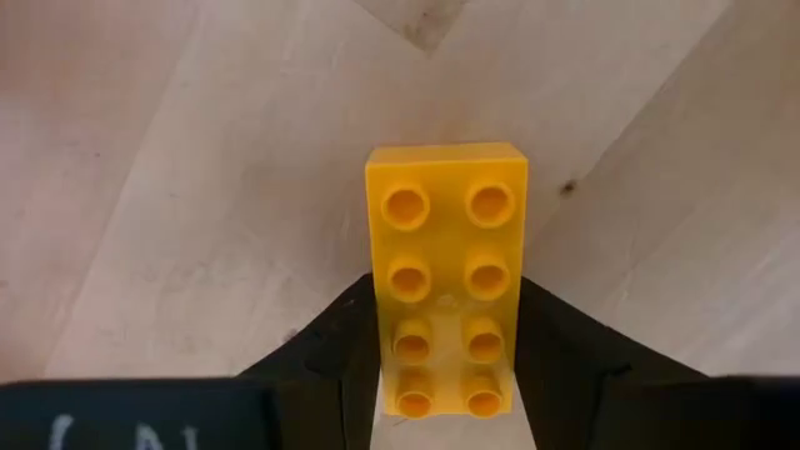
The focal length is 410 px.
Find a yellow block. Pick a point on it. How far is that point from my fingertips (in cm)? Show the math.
Where the fingertips would meet: pixel (440, 300), depth ~ 11.0 cm
Yellow block: pixel (445, 271), depth ~ 8.1 cm
Ahead = object depth - fingertip depth = 8.1 - 11.0 = -2.9 cm
Right of the fingertips ~ -0.2 cm
Down from the fingertips ~ -1.1 cm
Straight-line distance = sqrt(ahead**2 + right**2 + down**2) = sqrt((-2.9)**2 + (-0.2)**2 + (-1.1)**2) = 3.1 cm
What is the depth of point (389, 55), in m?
0.082
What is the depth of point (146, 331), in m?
0.104
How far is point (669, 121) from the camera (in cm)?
8.8
